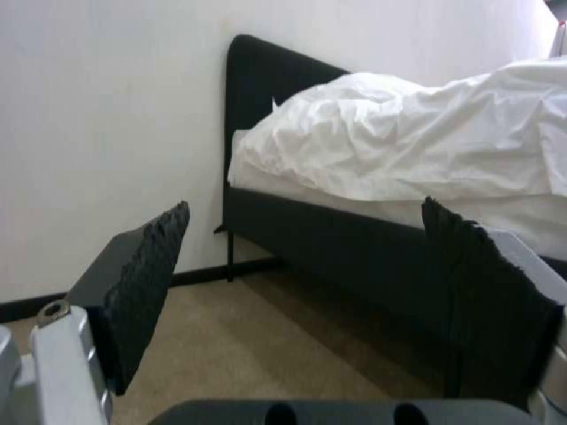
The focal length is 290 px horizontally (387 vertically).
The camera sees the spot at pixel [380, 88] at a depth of 44.0 in.
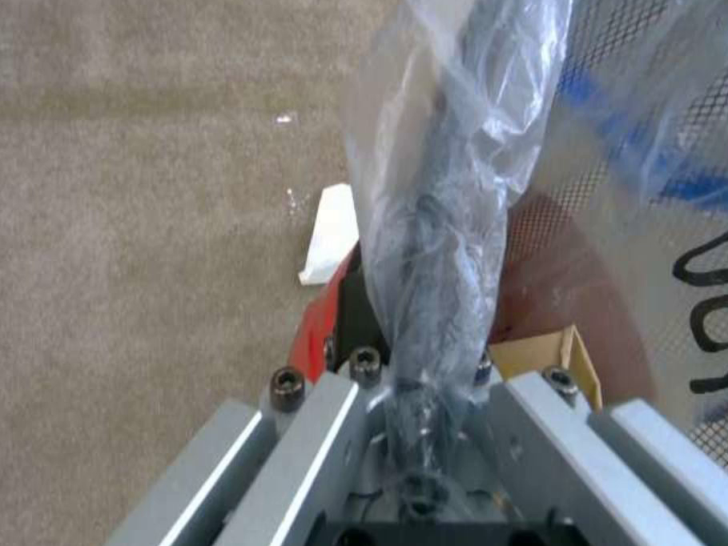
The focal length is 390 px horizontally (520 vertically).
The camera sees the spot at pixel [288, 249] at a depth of 22.4 in.
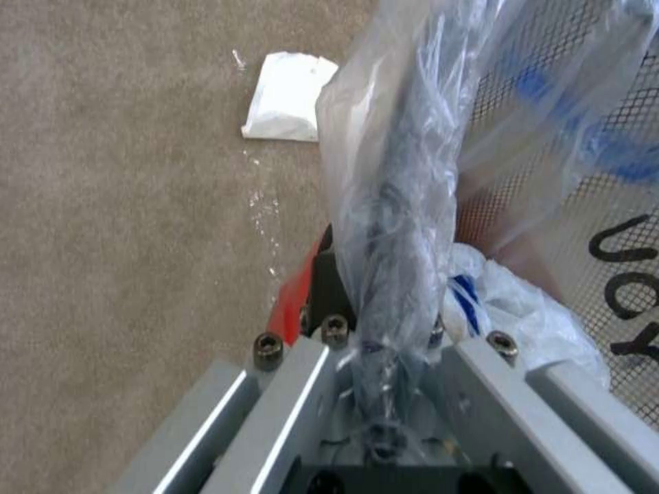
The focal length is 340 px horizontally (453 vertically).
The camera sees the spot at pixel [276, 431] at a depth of 2.7 in.
